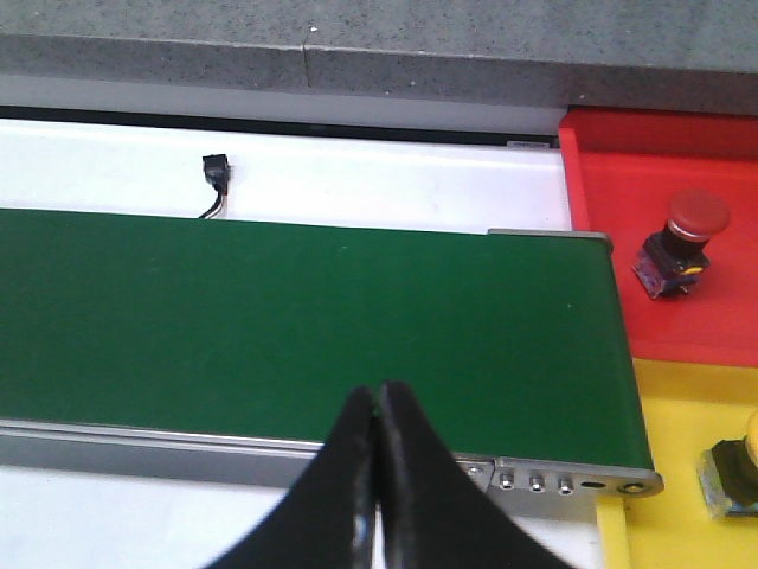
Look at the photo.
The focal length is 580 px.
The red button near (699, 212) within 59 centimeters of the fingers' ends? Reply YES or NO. YES
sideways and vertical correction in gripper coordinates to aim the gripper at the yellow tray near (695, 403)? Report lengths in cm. Go 19.9 centimeters right and 13.9 centimeters down.
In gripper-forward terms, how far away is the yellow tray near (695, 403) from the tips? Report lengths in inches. About 8.8 inches, forward only.
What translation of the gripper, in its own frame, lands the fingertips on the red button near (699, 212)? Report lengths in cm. You'd move 20.1 centimeters right, 2.6 centimeters down and 26.7 centimeters forward.
